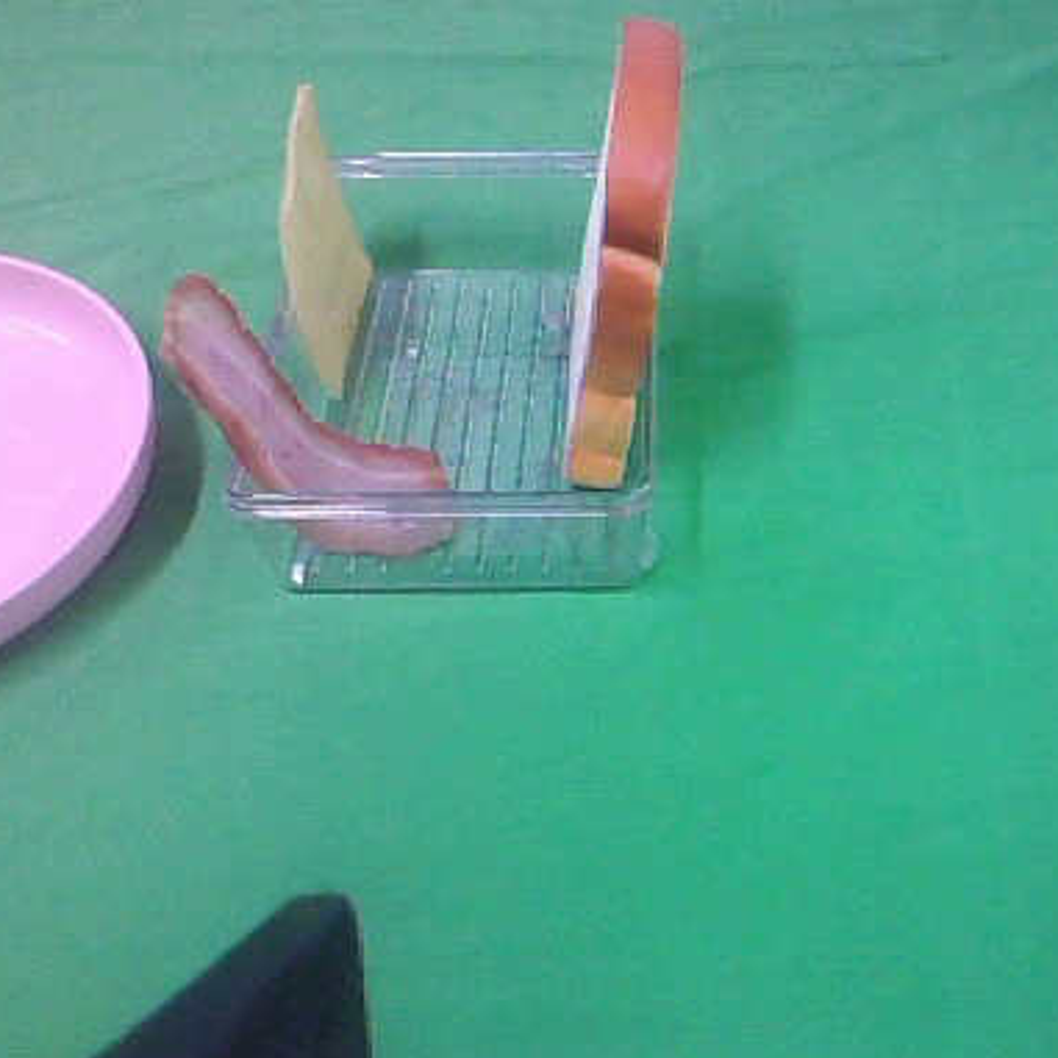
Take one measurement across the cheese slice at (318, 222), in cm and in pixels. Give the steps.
Actual size ~ 9.3 cm
Opposite edges: (294, 100), (346, 361)
Size in pixels = sqrt((346 - 294)**2 + (361 - 100)**2) = 266 px
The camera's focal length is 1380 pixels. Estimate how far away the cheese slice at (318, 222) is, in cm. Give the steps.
Depth = focal length * actual size / size in pixels = 1380 * 9.3 / 266 = 48.2 cm
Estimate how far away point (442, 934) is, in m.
0.385
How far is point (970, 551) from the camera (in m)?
0.477
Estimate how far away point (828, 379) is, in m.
0.533
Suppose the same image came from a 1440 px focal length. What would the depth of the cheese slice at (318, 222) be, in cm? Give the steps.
Depth = focal length * actual size / size in pixels = 1440 * 9.3 / 266 = 50.3 cm
